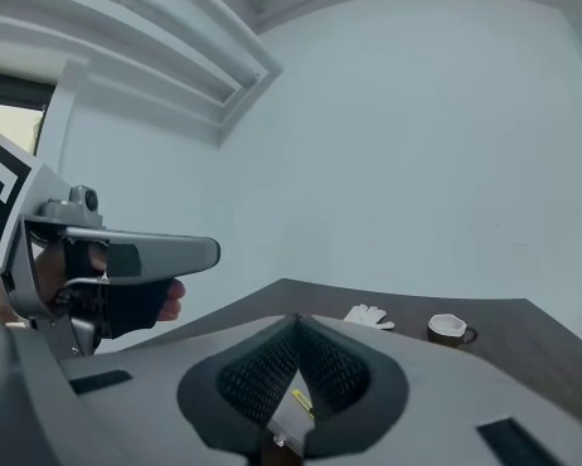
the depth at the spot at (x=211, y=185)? Roughly 133.3 centimeters from the viewpoint.
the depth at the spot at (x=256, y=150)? Roughly 118.1 centimeters from the viewpoint.
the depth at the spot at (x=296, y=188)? Roughly 104.5 centimeters from the viewpoint.
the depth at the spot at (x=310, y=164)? Roughly 100.0 centimeters from the viewpoint.
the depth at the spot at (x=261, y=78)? Roughly 116.3 centimeters from the viewpoint.
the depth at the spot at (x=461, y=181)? Roughly 66.7 centimeters from the viewpoint.
